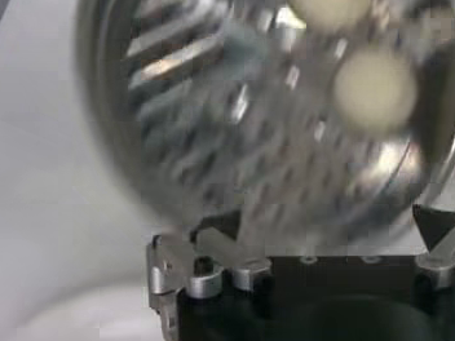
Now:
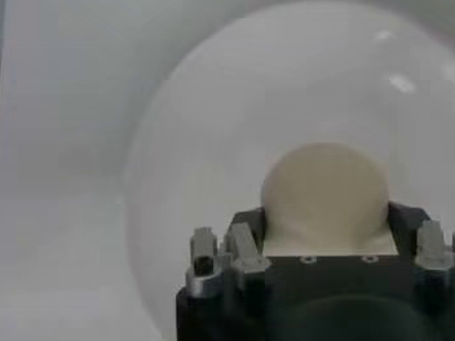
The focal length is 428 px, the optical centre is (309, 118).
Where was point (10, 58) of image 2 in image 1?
out of view
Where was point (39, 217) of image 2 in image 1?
out of view
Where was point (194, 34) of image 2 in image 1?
[50, 283]
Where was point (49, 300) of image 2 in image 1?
out of view
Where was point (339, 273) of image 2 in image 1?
on the gripper
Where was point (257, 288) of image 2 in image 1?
on the gripper
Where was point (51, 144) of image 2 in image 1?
out of view
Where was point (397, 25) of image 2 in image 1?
hidden
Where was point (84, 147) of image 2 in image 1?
out of view
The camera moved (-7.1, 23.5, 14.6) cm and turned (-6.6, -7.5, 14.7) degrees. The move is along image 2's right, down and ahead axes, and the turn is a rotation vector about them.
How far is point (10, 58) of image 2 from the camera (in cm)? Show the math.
Same point in image 1: out of view, so can't triangulate
Depth by eye ≈ 30.6 cm
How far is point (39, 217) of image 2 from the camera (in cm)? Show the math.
Same point in image 1: out of view, so can't triangulate
Depth by eye ≈ 31.0 cm
